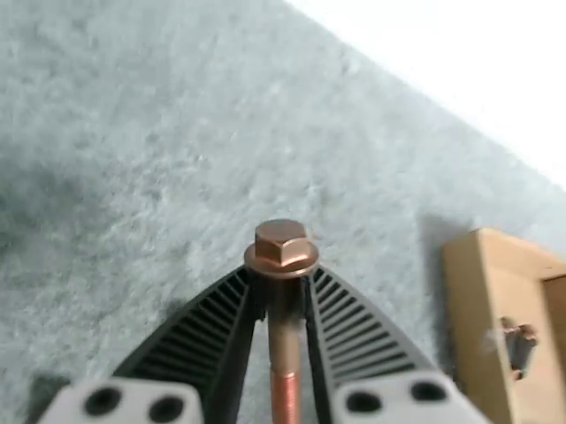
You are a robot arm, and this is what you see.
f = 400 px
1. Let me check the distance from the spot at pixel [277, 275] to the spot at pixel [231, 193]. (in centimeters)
15.5 cm.
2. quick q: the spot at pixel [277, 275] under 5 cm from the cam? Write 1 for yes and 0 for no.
0
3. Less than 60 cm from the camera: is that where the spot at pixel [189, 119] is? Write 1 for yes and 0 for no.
1
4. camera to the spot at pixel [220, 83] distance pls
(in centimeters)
29.5 cm.
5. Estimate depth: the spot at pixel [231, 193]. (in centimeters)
26.1 cm.
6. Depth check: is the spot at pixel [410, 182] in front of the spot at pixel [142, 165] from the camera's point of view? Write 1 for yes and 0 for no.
0
